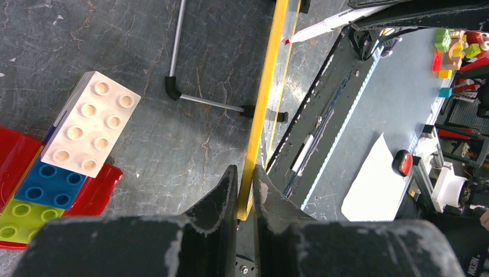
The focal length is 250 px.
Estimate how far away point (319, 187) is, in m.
0.468
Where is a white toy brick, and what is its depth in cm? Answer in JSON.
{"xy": [99, 108], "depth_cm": 16.0}
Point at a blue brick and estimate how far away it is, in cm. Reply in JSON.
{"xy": [51, 184], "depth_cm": 16.6}
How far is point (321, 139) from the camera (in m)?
0.443
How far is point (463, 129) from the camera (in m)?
3.503
